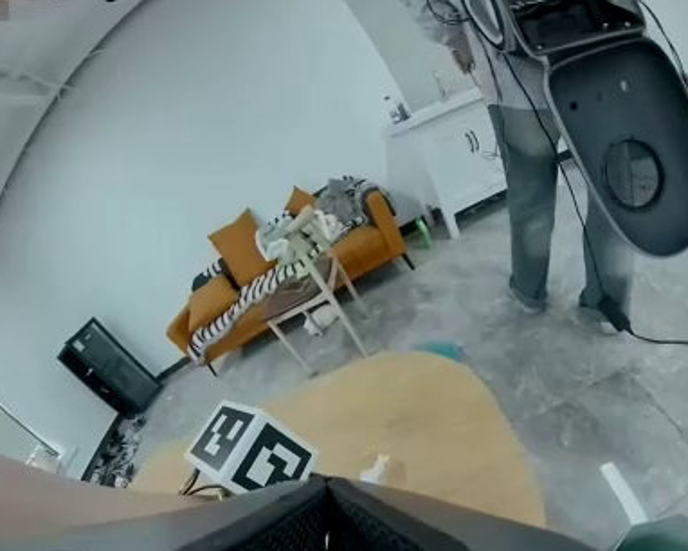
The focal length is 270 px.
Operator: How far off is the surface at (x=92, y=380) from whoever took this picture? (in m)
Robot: 1.982 metres
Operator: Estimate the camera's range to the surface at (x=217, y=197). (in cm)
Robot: 202.0 centimetres
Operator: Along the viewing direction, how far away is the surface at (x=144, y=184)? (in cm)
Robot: 189.6 centimetres
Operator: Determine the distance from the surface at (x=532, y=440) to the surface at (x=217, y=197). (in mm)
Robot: 2338 millimetres
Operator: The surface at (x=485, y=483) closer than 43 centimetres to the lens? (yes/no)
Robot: Yes
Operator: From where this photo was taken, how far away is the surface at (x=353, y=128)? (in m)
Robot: 1.970 metres
